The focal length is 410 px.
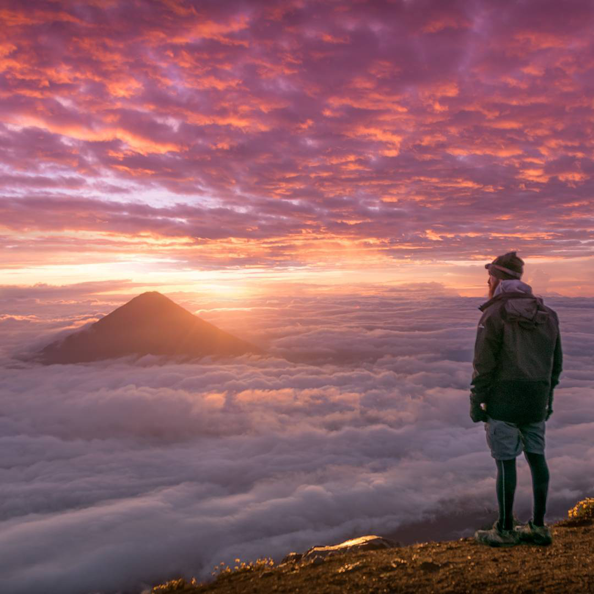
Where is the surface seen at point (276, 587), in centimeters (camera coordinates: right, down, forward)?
(-24, 344, 484)

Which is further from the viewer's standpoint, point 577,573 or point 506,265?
point 506,265

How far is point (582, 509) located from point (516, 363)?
3.91 m

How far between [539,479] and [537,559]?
0.90 m

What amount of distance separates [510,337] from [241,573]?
494 cm

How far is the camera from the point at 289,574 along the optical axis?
208 inches

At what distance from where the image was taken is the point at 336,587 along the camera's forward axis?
4.44 meters

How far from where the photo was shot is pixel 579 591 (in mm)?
3672

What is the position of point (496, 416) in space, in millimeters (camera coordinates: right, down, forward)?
(2369, 1411, 4852)

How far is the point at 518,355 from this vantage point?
4684 millimetres

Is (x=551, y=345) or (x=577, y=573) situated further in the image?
(x=551, y=345)

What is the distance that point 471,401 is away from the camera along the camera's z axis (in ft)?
16.1

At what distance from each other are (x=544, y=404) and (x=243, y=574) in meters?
4.67

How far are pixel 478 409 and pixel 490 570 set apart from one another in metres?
1.66

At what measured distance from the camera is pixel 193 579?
551 centimetres

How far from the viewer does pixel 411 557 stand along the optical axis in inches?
202

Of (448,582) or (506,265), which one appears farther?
(506,265)

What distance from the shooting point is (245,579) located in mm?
5500

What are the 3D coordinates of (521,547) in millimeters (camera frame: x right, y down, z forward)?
(2686, 2995, 4895)

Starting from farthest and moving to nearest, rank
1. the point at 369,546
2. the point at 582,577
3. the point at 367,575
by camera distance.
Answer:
the point at 369,546 > the point at 367,575 > the point at 582,577

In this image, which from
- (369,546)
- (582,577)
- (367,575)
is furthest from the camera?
(369,546)

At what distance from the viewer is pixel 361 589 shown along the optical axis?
4293mm

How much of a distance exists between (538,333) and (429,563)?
292 centimetres
